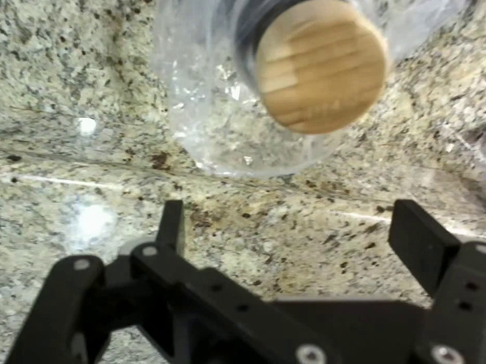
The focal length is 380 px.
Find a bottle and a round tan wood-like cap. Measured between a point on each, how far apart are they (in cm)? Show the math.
Bottle: pixel (275, 57), depth ≈ 14.1 cm
Round tan wood-like cap: pixel (321, 59), depth ≈ 14.2 cm
Gap across the image ≈ 1.7 cm
Depth gap = 14.2 - 14.1 = 0.1 cm
Straight-line distance = √(gap across the image² + depth gap²) = √(1.7² + 0.1²) = 1.7 cm
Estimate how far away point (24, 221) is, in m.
0.34
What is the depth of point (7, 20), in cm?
34.2
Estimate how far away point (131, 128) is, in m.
0.40
